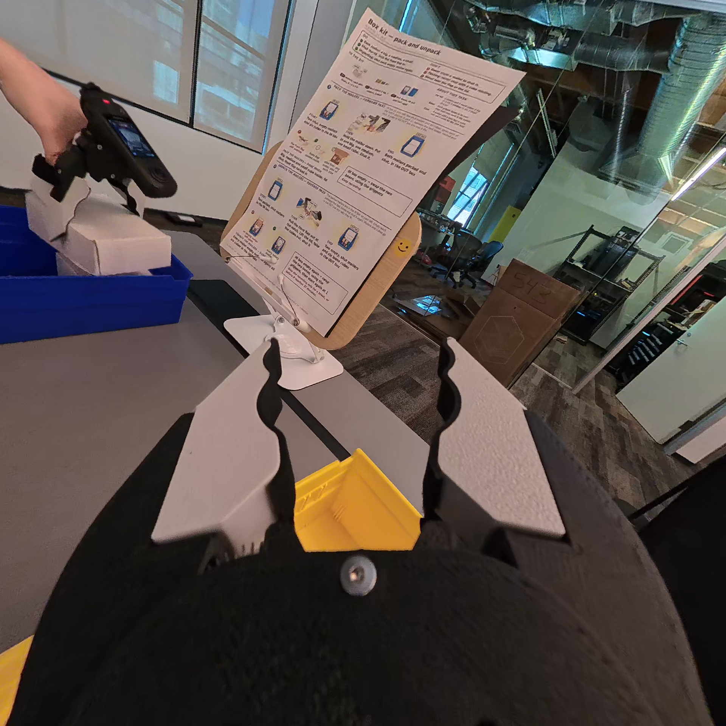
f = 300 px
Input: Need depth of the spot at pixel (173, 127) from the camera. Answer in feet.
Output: 8.1 ft
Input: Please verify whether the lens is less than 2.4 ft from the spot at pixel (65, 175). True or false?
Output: true
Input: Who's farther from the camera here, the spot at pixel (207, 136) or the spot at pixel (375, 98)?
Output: the spot at pixel (207, 136)
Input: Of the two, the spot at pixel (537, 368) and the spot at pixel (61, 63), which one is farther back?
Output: the spot at pixel (537, 368)
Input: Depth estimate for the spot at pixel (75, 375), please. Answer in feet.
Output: 1.3 ft
